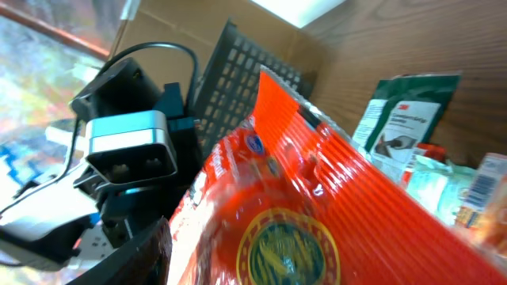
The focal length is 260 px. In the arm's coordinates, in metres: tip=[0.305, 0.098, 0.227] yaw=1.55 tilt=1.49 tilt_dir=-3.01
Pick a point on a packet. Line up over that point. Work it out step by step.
Packet: pixel (407, 105)
Where the gripper would land: below the image
Offset right in the image ≈ 0.035 m
Offset up in the image ≈ 0.265 m
Image right, in the arm's axes = (cos(yaw), sin(yaw)) = (cos(1.55), sin(1.55)) = (0.021, 1.000)
Image up, in the arm's axes = (-sin(yaw), cos(yaw)) = (-1.000, 0.021)
Move = offset right · image right + offset up · image up = 0.035 · (0.021, 1.000) + 0.265 · (-1.000, 0.021) = (-0.264, 0.041) m
New position = tip + move = (0.305, 0.098) + (-0.264, 0.041) = (0.041, 0.139) m
Distance to move = √((-0.264)² + 0.041²) = 0.267 m
Lined up before the move (within 0.02 m)? 0.267 ≥ 0.02, so no
